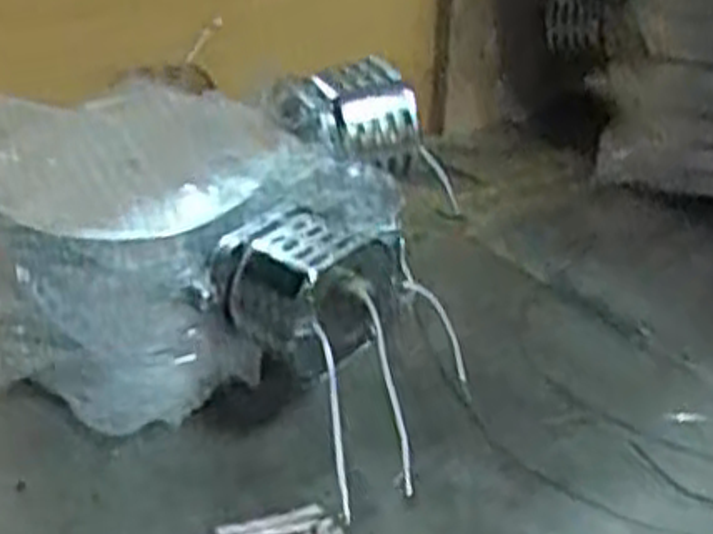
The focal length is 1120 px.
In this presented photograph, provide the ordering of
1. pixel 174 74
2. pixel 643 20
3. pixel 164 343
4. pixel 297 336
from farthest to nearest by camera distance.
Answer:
pixel 643 20
pixel 174 74
pixel 164 343
pixel 297 336

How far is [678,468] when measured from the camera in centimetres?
45.1

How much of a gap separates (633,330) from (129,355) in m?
0.243

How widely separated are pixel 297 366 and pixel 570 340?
0.185 meters

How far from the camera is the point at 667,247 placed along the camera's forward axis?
616mm

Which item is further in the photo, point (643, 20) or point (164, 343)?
point (643, 20)

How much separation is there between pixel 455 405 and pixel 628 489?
0.078 metres

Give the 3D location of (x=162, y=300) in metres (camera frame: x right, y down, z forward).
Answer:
(-0.074, 0.013, 0.423)

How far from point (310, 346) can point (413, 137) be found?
0.124 metres

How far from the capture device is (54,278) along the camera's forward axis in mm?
426

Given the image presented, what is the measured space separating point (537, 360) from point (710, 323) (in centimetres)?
9.2

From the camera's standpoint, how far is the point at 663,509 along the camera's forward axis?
433 mm

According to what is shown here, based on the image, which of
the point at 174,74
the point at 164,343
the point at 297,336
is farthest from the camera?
the point at 174,74

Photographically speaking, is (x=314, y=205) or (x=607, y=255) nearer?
(x=314, y=205)

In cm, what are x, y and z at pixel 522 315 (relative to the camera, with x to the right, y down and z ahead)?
(8.5, 2.5, 58.2)

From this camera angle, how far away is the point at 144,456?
1.475 ft

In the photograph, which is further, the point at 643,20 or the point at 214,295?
the point at 643,20

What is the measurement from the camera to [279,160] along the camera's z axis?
17.90 inches

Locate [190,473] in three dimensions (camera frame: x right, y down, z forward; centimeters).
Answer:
(-6.6, 8.3, 44.2)

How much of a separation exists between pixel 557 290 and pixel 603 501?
0.165 meters

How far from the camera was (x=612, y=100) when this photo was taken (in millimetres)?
699

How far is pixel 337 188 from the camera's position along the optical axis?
452 millimetres

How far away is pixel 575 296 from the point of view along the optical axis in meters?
0.569
